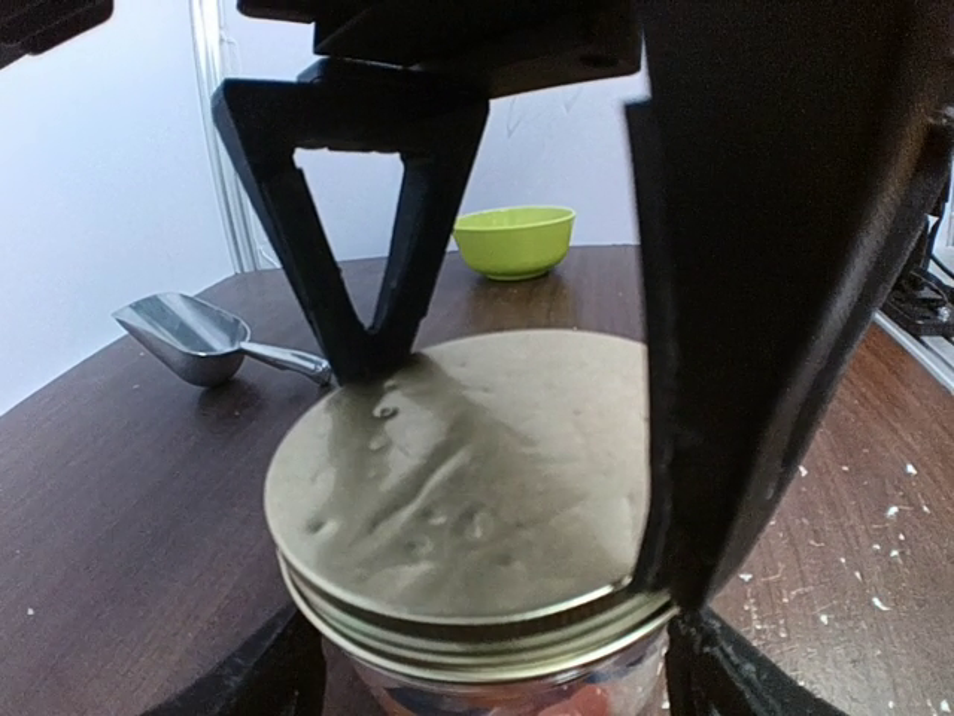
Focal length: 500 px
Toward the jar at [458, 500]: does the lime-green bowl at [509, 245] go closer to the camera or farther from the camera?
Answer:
closer
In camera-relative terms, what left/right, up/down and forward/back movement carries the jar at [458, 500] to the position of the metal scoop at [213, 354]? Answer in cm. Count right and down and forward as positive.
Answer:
(-16.3, -3.0, 20.4)
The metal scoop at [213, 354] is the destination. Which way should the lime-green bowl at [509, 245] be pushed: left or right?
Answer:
left
